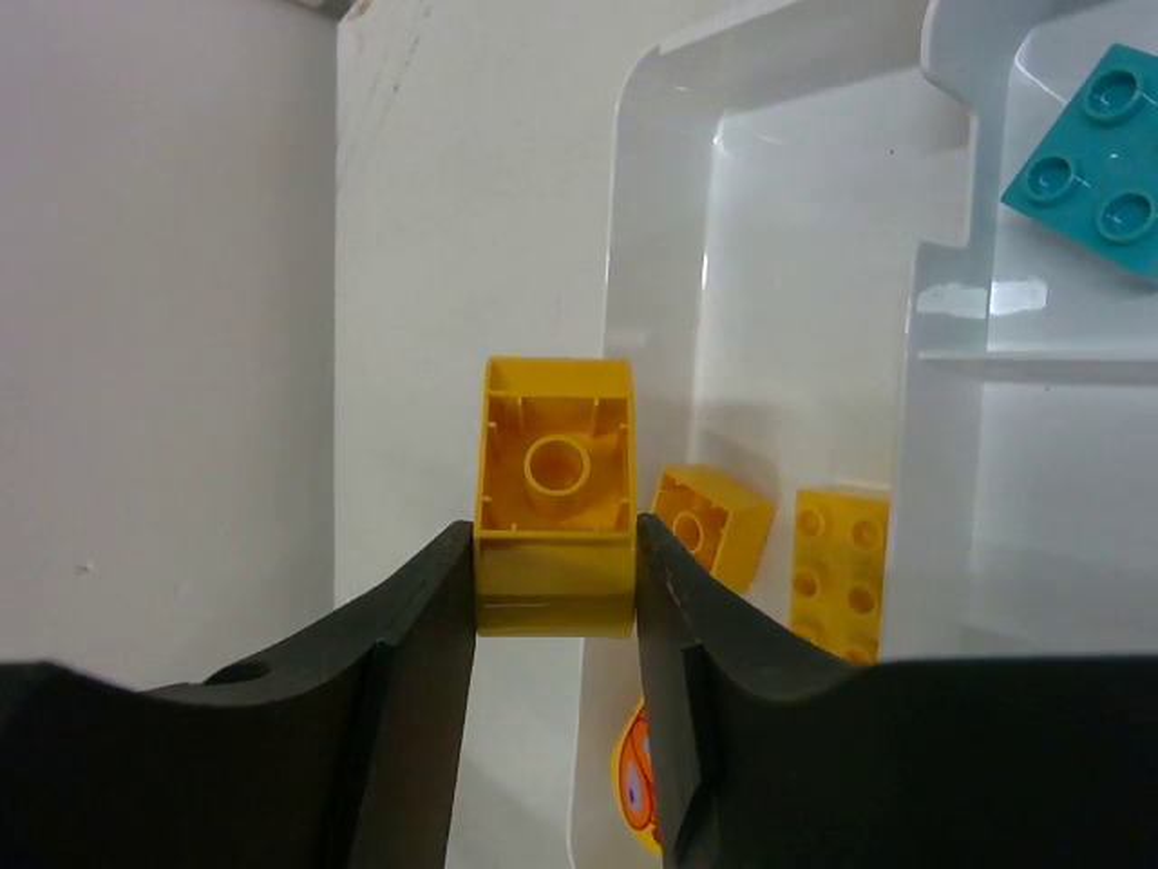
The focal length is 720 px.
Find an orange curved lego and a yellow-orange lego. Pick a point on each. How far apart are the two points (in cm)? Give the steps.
Orange curved lego: at (634, 755), depth ≈ 22.7 cm
Yellow-orange lego: at (556, 444), depth ≈ 14.7 cm
Difference across the image ≈ 10.2 cm
Depth difference = 22.7 - 14.7 = 8.0 cm
Distance = √(difference across the image² + depth difference²) = √(10.2² + 8.0²) = 13.0 cm
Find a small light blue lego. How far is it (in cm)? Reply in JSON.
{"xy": [1088, 181], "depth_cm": 13.2}
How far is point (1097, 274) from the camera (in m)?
0.148
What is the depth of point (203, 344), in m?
0.570
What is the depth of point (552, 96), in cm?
31.4
